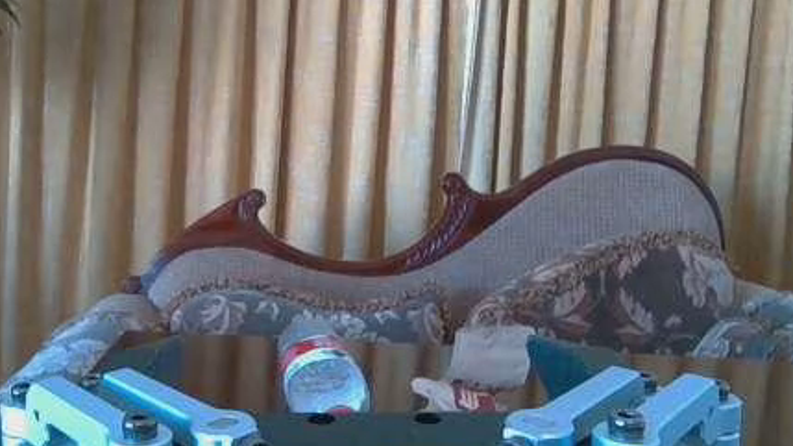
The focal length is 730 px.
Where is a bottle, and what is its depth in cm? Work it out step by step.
Position in the image: (324, 380)
Edge pixels: (280, 364), (357, 364)
Size in the image = 357 - 280 = 77 px
Actual size ~ 6.7 cm
Depth = focal length * actual size / size in the image = 730 * 6.7 / 77 = 63.5 cm
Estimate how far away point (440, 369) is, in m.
0.788
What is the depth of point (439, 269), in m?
2.030
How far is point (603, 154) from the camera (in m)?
2.075
